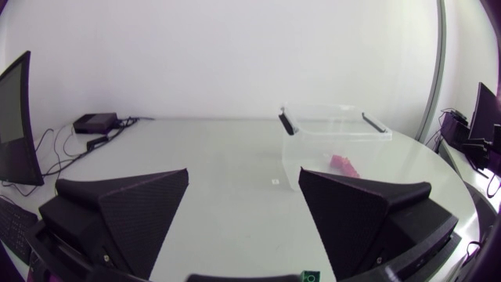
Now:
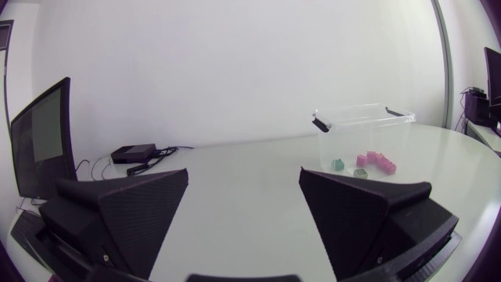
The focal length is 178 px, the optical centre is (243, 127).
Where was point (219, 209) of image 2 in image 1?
hidden
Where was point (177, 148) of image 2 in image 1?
[137, 119]
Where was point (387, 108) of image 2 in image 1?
[363, 114]
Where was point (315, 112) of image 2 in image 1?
[284, 105]
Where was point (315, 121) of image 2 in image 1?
[281, 117]
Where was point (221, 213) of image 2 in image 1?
hidden
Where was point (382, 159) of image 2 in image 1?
[347, 165]
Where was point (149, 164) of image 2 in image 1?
[108, 136]
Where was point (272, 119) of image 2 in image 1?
[238, 98]
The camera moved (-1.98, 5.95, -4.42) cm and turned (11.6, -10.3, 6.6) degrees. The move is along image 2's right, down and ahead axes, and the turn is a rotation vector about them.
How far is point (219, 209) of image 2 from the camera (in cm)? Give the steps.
Same point in image 1: hidden, so can't triangulate
Estimated depth ≈ 39.7 cm
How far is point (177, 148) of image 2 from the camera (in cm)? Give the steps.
Same point in image 1: (137, 119)
Lens distortion: too large to triangulate
Estimated depth ≈ 85.0 cm
